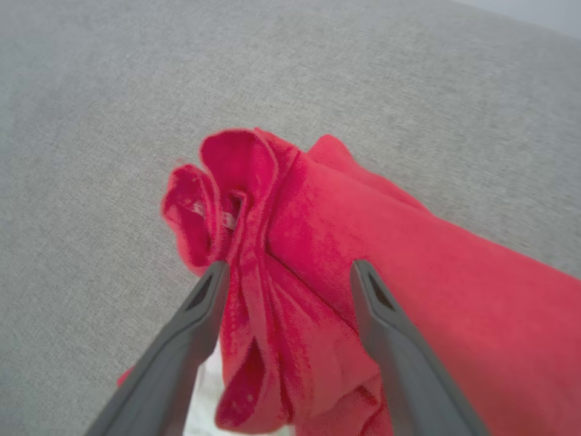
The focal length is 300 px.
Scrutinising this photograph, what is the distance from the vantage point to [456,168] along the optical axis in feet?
0.601

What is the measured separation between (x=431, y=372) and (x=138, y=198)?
0.638 ft

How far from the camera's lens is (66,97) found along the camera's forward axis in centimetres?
24.5

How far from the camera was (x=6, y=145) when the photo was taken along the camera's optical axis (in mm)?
237

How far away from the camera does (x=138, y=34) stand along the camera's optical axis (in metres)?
0.267

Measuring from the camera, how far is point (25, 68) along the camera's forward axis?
0.273 metres

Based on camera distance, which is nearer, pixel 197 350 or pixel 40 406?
pixel 197 350

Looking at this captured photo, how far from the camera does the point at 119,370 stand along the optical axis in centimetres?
16.8

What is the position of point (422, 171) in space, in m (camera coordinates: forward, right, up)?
(0.184, 0.080, 0.028)

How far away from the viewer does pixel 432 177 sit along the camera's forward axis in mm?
182

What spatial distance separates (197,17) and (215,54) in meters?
0.060

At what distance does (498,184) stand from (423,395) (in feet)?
0.521

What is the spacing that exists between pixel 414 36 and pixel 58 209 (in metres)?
0.298

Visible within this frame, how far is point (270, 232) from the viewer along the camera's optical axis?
140 mm

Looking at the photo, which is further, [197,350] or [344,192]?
[344,192]

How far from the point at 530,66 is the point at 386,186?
0.158 metres

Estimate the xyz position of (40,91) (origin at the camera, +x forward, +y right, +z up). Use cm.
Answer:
(25.5, -22.5, 11.4)

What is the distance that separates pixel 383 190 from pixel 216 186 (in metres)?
0.091

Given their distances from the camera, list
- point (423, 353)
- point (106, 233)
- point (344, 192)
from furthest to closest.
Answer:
1. point (106, 233)
2. point (344, 192)
3. point (423, 353)

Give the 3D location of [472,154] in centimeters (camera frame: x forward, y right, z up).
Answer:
(18.6, 11.2, 3.9)

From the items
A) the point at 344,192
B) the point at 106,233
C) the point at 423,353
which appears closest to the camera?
the point at 423,353

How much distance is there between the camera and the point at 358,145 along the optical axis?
0.194m

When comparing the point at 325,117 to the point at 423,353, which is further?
the point at 325,117
